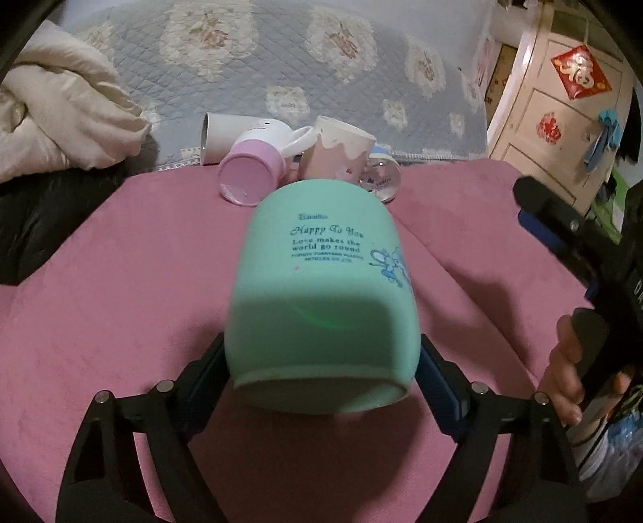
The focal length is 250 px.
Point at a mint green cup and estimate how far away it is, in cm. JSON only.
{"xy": [322, 329], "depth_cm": 7.2}
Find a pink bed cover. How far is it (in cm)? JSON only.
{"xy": [128, 302], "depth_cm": 13.0}
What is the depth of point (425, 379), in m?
0.084
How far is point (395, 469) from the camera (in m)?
0.100
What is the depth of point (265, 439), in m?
0.101
